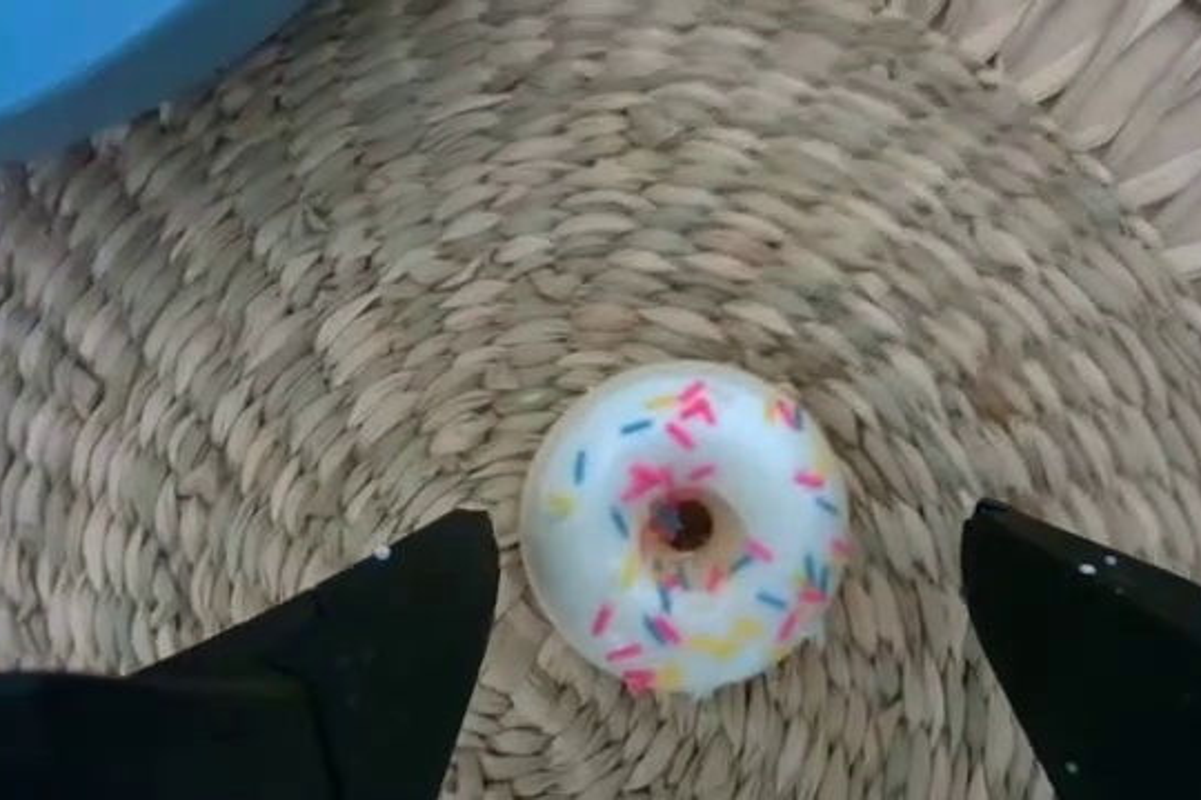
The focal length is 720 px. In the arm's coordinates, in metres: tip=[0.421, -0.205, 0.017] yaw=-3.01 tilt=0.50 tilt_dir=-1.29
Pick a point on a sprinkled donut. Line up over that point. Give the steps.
Sprinkled donut: pixel (683, 527)
Where the gripper would land: (729, 527)
Error right in the image ~ -0.007 m
Error up in the image ~ 0.000 m
Image right, in the arm's axes = (cos(yaw), sin(yaw)) = (cos(-3.01), sin(-3.01)) = (-0.991, -0.131)
Image up, in the arm's axes = (-sin(yaw), cos(yaw)) = (0.131, -0.991)
Move = error right * image right + error up * image up = -0.007 * (-0.991, -0.131) + 0.000 * (0.131, -0.991) = (0.007, 0.001) m
Target = tip + move = (0.421, -0.205) + (0.007, 0.001) = (0.428, -0.204) m
Distance to move = sqrt(0.007**2 + 0.001**2) = 0.007 m
Lined up before moving (within 0.02 m)? 0.007 < 0.02, so yes
